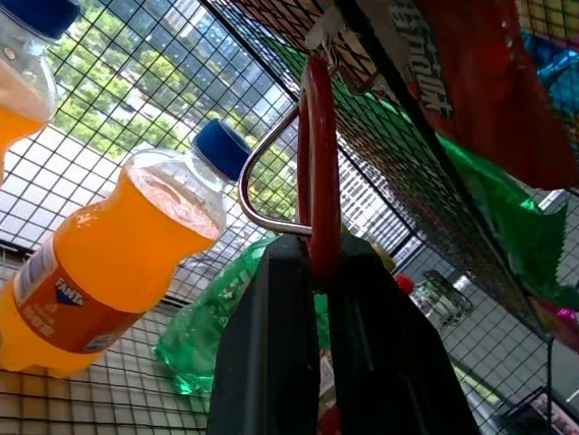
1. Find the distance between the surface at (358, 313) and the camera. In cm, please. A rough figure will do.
Depth: 7 cm.
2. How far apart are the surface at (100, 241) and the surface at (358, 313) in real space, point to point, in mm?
The distance is about 183 mm.
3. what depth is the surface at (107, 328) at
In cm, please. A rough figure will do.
23 cm from the camera.
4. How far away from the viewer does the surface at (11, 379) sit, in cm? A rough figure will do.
The surface at (11, 379) sits about 23 cm away.
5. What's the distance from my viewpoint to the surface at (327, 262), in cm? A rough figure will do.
Its depth is about 8 cm.
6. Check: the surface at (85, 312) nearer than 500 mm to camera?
yep
